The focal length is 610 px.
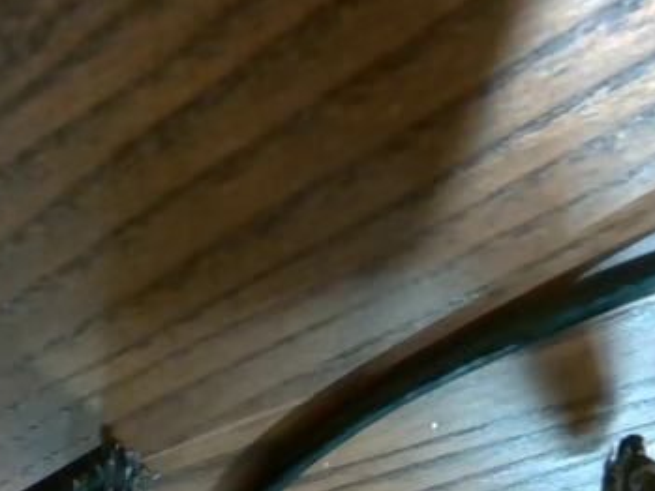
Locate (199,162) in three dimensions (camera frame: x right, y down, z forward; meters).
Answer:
(-0.014, -0.009, 0.071)

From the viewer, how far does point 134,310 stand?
82 mm

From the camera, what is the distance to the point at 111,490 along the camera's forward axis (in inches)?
3.60

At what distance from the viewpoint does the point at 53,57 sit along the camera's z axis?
0.065 metres

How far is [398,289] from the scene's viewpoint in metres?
0.081

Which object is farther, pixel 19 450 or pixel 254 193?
pixel 19 450

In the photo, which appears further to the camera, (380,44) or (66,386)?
(66,386)

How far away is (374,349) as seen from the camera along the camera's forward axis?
8.6 cm

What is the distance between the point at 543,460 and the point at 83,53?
0.089 m

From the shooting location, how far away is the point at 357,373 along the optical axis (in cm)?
8.8

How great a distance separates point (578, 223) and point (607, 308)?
1.4 centimetres

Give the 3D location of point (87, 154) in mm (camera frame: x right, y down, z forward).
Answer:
(-27, -10, 71)

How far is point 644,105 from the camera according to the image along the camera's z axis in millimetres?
67

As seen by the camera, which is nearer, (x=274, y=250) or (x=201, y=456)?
(x=274, y=250)

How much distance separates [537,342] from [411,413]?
0.022 m

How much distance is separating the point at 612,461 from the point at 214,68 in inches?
3.47

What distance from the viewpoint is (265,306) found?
82 millimetres

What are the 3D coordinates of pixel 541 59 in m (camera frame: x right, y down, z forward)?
(0.023, -0.020, 0.064)

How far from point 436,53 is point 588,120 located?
2.0 centimetres

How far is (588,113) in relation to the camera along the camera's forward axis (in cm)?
6.7
